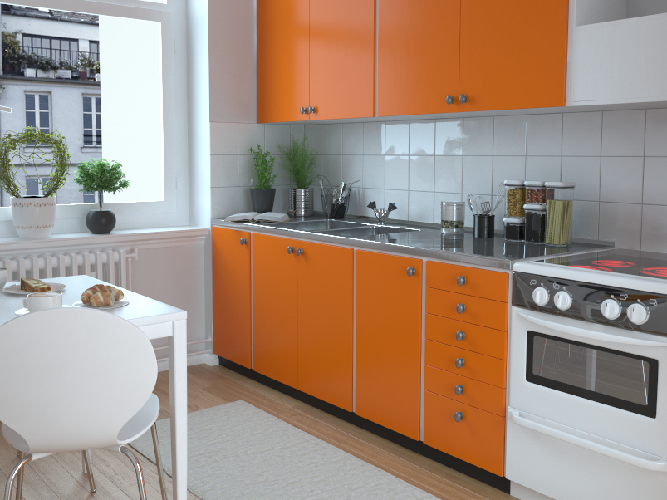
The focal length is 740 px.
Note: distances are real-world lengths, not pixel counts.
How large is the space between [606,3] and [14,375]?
7.90 feet

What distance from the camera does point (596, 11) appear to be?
2.74 m

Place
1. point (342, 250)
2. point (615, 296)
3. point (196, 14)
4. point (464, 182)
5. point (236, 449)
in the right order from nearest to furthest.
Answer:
point (615, 296)
point (236, 449)
point (342, 250)
point (464, 182)
point (196, 14)

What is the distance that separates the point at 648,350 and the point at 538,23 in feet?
4.26

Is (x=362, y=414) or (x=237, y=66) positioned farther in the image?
(x=237, y=66)

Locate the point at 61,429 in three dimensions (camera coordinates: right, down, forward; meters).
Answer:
(-0.70, 0.46, 1.91)

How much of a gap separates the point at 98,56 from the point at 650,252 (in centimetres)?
295

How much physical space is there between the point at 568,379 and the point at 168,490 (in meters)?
1.49

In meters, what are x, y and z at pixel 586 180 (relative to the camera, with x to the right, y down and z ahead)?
(1.06, -0.29, 3.07)

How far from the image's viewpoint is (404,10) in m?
3.32

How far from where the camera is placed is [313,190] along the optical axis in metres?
4.42

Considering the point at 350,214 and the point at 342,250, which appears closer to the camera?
the point at 342,250

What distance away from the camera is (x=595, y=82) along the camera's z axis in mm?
2622

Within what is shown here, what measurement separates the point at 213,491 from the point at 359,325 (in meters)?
0.94

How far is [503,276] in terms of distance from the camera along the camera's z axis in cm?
261

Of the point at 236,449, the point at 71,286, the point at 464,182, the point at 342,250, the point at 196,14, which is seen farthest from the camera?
the point at 196,14

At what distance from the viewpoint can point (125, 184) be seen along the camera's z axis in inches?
157

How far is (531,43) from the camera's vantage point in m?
2.80

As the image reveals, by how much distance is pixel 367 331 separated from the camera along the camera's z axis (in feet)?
10.6

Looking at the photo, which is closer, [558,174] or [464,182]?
[558,174]

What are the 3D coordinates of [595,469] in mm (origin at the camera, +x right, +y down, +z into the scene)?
(840, 704, 2392)

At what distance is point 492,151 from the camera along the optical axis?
345 centimetres

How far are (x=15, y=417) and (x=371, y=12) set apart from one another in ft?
8.05
